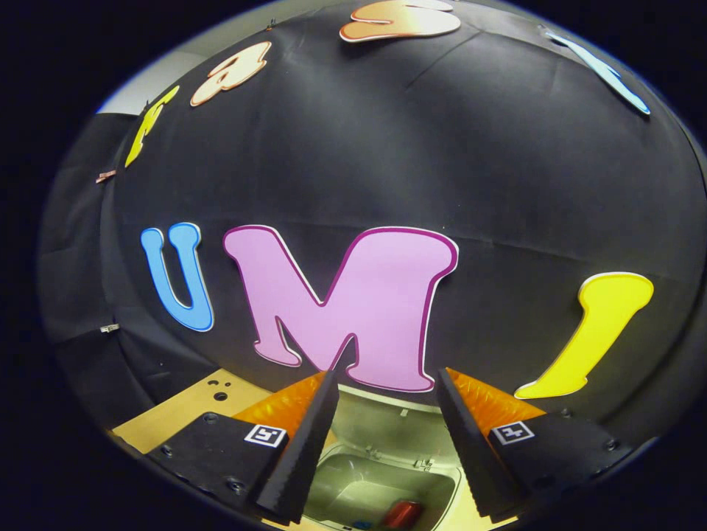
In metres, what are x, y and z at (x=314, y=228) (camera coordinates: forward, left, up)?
(0.290, 0.050, 0.051)

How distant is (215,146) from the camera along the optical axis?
0.312 meters

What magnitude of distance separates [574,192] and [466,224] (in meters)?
0.142

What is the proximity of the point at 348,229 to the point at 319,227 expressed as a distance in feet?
0.128

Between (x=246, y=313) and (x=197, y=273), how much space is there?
15.1 cm

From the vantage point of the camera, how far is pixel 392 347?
307 millimetres

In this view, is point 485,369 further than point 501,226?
Yes

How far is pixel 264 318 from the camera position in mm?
381

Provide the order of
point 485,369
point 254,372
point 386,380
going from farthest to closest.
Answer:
point 254,372 > point 386,380 > point 485,369

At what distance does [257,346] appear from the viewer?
0.431 meters

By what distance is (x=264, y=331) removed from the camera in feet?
1.308

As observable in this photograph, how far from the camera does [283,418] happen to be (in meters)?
0.083

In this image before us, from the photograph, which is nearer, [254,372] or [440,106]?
[440,106]

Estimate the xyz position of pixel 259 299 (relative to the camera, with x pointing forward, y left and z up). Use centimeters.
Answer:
(36.8, 15.7, -6.2)

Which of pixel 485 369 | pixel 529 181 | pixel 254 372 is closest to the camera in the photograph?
pixel 529 181

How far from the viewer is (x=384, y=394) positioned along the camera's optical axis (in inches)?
14.12

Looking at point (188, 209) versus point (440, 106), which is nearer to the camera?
point (440, 106)

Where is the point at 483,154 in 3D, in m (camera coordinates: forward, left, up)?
(0.194, -0.130, 0.134)

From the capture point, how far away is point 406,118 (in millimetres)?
213

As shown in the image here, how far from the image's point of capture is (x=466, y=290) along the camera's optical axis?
24.6cm

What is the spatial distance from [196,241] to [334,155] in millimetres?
324

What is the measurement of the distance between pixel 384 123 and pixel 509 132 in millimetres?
140

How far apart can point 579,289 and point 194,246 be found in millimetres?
623
